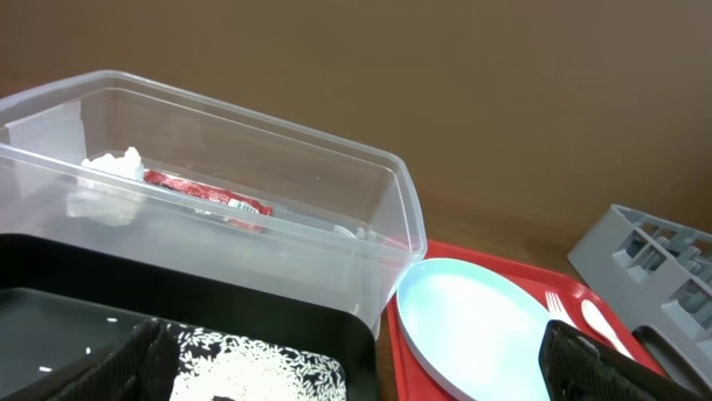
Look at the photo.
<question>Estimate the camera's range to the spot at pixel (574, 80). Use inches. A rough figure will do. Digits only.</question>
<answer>23</answer>
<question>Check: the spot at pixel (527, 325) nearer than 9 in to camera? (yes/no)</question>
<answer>No</answer>
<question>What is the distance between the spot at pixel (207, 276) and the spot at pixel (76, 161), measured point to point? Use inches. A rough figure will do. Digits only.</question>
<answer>8</answer>
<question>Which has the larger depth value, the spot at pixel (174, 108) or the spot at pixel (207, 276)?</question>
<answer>spot at pixel (174, 108)</answer>
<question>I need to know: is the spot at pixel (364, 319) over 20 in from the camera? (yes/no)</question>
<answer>No</answer>
